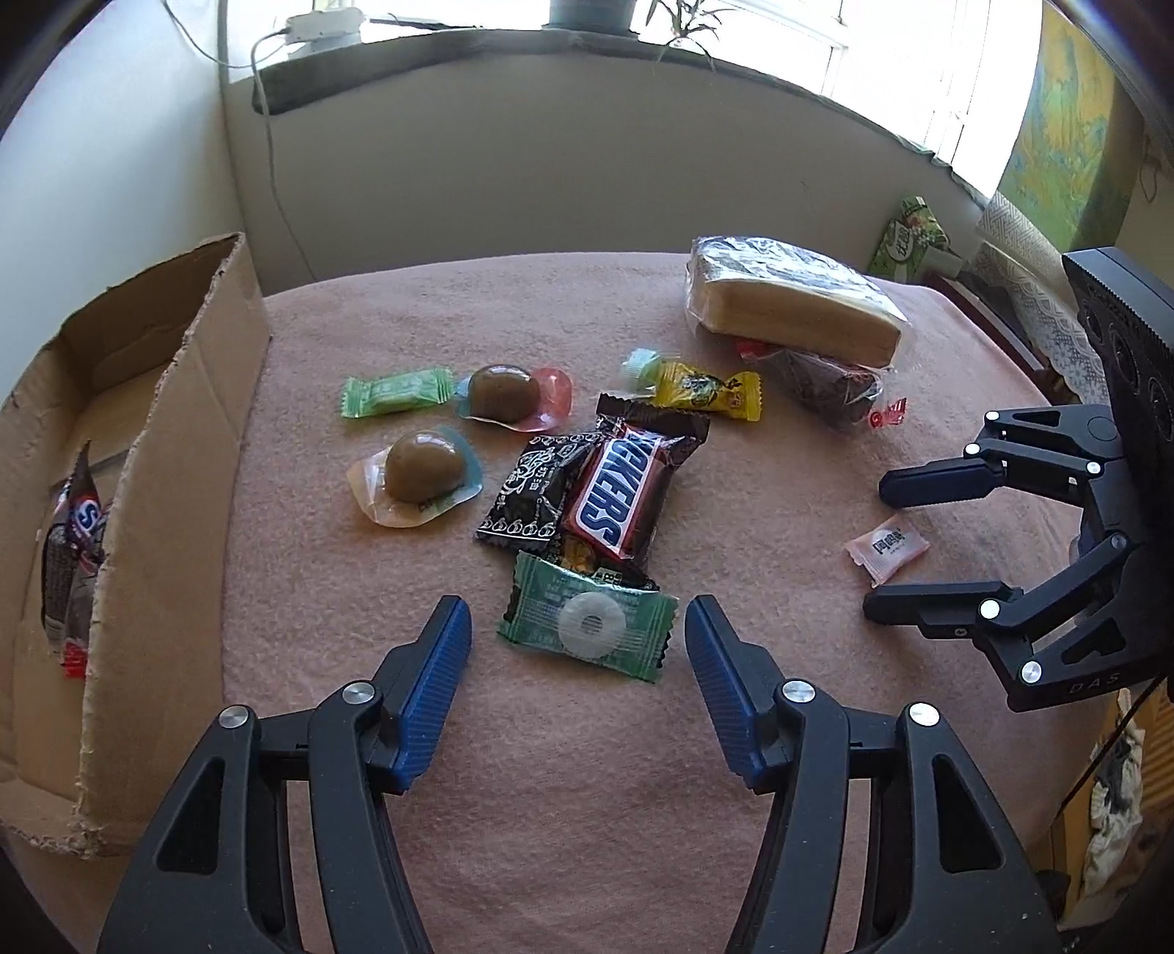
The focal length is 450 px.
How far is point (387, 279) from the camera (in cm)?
23.3
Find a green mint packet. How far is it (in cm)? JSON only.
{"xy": [560, 610], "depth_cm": 11.8}
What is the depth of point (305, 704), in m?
0.099
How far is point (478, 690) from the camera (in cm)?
11.1
